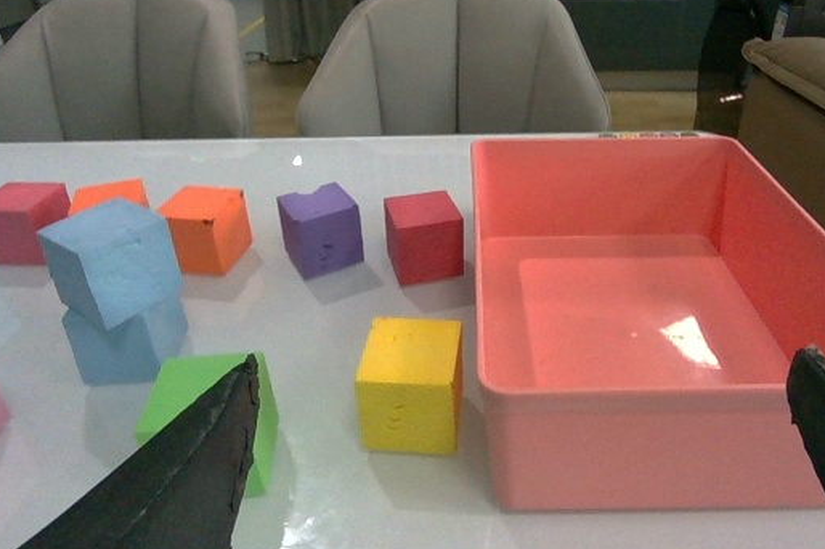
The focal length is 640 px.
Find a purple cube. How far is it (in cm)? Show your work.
Position in the image: (321, 228)
Edges: (312, 192), (332, 270)
Size in the image = √((332 - 312)² + (270 - 192)²) = 81 px
Physical size ≈ 7.3 cm
Depth = focal length · physical size / size in the image = 640 · 7.3 / 81 = 57.7 cm
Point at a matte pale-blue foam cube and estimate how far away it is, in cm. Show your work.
Position in the image: (111, 259)
Edges: (93, 207), (134, 315)
Size in the image = √((134 - 93)² + (315 - 207)²) = 116 px
Physical size ≈ 7.9 cm
Depth = focal length · physical size / size in the image = 640 · 7.9 / 116 = 43.6 cm
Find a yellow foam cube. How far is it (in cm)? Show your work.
Position in the image: (410, 365)
Edges: (408, 318), (408, 451)
Size in the image = 451 - 318 = 133 px
Physical size ≈ 8.4 cm
Depth = focal length · physical size / size in the image = 640 · 8.4 / 133 = 40.4 cm
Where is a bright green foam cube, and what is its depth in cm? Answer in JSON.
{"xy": [185, 379], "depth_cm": 38.1}
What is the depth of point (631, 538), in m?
0.357
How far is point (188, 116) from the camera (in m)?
1.071
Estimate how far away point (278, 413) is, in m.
0.443
